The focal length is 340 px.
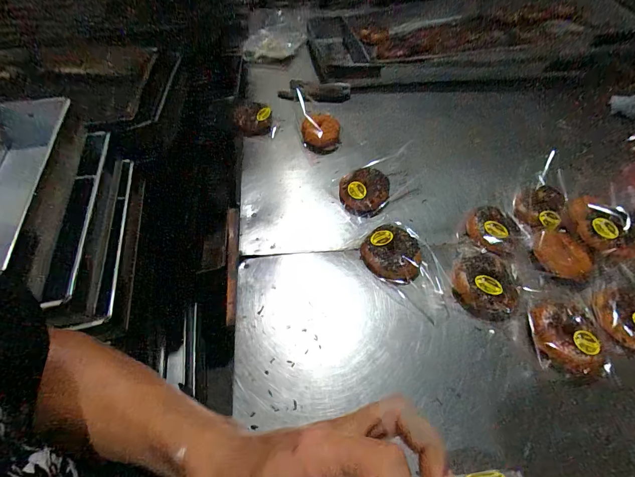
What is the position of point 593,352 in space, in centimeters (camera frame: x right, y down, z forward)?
(36.9, 15.2, 44.9)

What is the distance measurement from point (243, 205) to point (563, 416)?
597 millimetres

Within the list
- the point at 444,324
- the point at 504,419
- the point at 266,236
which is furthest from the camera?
the point at 266,236

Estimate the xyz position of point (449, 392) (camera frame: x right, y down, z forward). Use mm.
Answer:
(179, 208, 454)

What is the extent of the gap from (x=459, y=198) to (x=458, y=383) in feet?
1.255

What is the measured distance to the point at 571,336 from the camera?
462mm

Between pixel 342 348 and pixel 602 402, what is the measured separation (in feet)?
1.145

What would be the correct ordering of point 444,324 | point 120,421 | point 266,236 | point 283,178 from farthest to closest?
point 283,178 → point 266,236 → point 444,324 → point 120,421

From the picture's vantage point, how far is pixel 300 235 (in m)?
0.617

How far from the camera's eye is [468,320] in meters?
0.514

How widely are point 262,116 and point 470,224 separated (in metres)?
0.514

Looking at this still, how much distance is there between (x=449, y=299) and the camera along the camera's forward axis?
20.95 inches

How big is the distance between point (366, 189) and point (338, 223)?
0.280 ft

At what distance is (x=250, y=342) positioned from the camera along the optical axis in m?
0.487

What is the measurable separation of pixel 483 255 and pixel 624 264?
0.218 meters

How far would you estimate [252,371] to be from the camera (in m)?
0.465

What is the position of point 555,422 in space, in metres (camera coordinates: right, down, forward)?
(0.305, 0.235, 0.431)

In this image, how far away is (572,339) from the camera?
459 mm

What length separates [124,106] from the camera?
22.42 inches

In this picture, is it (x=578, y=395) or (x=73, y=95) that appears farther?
(x=73, y=95)

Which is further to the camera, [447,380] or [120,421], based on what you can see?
[447,380]

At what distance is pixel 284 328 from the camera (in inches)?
20.02

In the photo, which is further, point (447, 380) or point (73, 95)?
point (73, 95)
